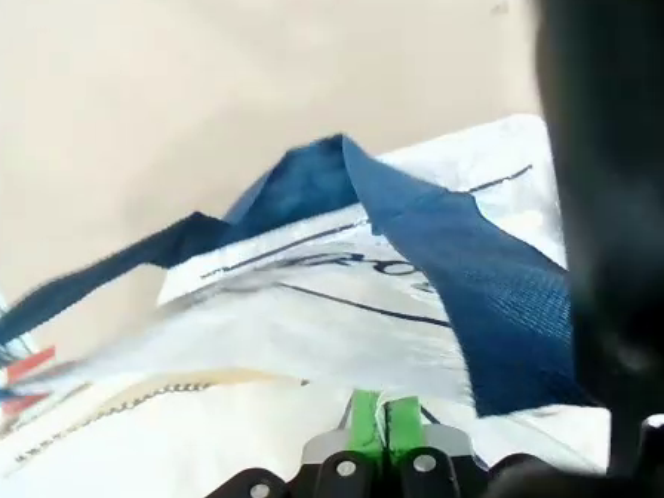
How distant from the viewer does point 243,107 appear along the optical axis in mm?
330

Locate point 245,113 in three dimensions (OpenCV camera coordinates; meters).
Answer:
(-0.056, -0.086, 0.331)

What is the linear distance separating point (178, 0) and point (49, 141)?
0.13m

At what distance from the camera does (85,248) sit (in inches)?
14.05

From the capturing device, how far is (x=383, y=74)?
1.050ft

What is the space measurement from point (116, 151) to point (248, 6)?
0.13m

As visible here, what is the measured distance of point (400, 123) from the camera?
32.6cm

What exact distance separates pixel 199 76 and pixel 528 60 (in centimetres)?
21.2

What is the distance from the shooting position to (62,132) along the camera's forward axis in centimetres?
34.0

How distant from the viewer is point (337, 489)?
9.4 cm

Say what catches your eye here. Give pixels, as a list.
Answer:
- strap [477,294]

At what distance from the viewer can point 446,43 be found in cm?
31.3

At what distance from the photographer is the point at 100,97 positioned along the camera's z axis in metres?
0.33

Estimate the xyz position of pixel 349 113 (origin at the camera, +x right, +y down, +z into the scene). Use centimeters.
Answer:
(1.0, -8.5, 32.7)

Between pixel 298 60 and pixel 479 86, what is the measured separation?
0.12m
